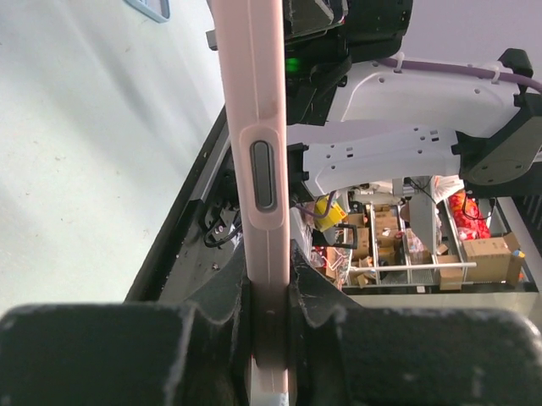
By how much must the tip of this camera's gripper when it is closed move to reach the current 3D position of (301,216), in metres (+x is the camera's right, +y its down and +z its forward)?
(0.089, 0.018, 0.887)

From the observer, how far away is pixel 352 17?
0.247m

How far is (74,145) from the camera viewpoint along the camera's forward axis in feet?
0.943

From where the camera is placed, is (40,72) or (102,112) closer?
(40,72)

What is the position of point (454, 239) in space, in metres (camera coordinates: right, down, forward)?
(2.337, 0.443, 4.258)

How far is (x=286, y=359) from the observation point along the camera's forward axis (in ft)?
0.322

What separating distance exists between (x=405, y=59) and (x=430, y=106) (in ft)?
0.171

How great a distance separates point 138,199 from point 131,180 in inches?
0.84

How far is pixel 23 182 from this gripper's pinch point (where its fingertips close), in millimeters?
210

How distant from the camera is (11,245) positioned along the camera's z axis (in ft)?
0.758

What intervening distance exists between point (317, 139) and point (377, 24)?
551 mm

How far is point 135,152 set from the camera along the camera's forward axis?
14.16 inches

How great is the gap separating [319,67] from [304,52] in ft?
0.059

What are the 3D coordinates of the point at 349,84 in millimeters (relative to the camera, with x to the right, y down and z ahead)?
(69, -111, 301)

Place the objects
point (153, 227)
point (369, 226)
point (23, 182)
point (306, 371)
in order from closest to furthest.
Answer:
point (306, 371)
point (23, 182)
point (153, 227)
point (369, 226)

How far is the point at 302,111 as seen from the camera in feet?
1.014

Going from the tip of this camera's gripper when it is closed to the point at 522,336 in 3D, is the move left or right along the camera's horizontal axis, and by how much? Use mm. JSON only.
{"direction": "right", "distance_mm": 27}

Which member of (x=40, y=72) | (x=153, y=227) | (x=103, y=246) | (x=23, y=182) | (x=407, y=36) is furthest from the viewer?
(x=407, y=36)

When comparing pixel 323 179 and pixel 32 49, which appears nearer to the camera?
pixel 32 49

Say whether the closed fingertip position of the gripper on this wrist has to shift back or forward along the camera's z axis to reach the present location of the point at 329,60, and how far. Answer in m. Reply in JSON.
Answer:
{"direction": "forward", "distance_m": 0.137}

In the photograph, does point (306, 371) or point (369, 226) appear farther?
point (369, 226)

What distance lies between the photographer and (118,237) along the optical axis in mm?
325

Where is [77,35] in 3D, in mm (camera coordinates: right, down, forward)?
(-182, -158, 302)

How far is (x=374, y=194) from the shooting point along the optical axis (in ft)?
4.864

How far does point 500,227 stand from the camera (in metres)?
4.303

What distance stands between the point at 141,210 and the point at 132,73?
0.155m

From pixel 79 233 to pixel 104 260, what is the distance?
0.122 ft
